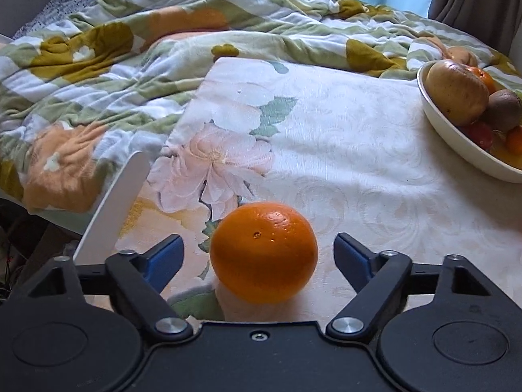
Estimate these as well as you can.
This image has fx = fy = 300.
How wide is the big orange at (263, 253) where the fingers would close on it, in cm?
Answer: 5.7 cm
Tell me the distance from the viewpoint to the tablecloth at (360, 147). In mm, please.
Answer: 248 mm
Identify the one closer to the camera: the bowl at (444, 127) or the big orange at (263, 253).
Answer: the big orange
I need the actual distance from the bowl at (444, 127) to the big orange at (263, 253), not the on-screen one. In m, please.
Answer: 0.205 m
